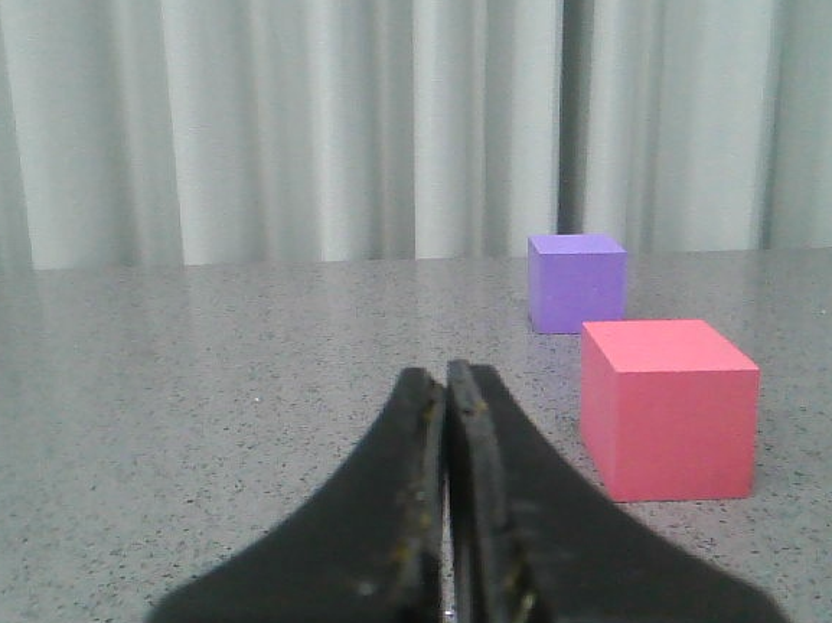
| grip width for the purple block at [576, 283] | 6.9 centimetres |
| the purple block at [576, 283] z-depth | 49.5 centimetres |
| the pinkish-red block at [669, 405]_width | 8.1 centimetres |
